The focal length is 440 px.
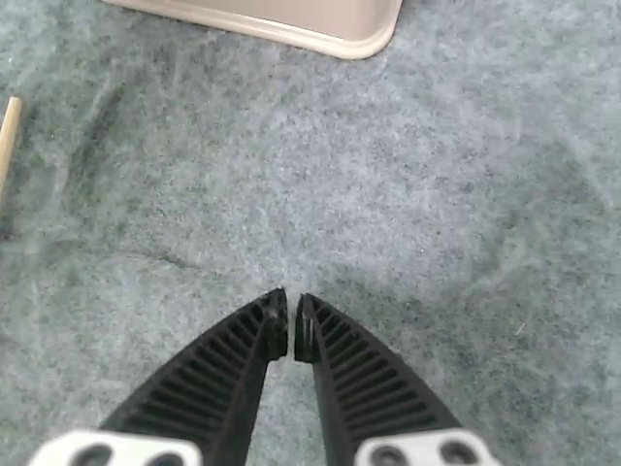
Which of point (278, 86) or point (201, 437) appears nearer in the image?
point (201, 437)

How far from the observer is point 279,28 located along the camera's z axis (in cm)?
19.0

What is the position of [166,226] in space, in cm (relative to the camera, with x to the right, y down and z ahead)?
(-5.4, -0.1, 17.0)

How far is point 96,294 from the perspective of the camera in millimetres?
162

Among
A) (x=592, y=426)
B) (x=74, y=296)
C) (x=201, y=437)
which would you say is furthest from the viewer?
(x=74, y=296)

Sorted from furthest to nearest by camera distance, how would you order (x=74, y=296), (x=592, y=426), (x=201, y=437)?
1. (x=74, y=296)
2. (x=592, y=426)
3. (x=201, y=437)

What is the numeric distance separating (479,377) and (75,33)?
0.716ft

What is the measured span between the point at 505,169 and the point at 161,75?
5.75 inches

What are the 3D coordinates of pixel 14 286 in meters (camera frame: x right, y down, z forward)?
(-0.109, 0.022, 0.165)

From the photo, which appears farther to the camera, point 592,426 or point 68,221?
point 68,221

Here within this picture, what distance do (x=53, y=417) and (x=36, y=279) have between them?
0.050m

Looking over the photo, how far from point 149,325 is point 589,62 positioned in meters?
0.199

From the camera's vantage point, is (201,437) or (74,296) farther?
(74,296)

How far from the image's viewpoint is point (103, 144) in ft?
0.597

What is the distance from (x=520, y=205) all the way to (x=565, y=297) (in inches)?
1.40

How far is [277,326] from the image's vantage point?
11.8 cm

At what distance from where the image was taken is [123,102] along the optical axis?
0.615ft

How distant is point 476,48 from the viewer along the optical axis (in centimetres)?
18.4

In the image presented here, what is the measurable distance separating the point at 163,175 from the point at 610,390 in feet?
0.577

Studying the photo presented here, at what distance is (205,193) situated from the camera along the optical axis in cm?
17.3

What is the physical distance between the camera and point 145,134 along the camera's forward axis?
0.182 meters

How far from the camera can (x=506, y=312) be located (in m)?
0.152

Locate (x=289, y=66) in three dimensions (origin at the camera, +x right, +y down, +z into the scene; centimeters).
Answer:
(-0.7, -6.9, 18.8)
